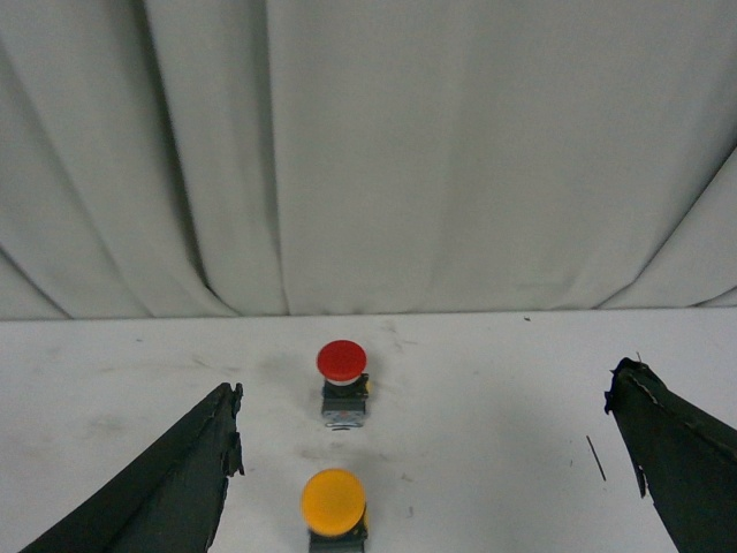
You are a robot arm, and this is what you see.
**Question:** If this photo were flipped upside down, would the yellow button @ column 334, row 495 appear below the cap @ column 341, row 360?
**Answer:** no

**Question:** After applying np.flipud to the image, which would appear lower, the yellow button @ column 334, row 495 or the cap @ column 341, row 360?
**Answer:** the cap

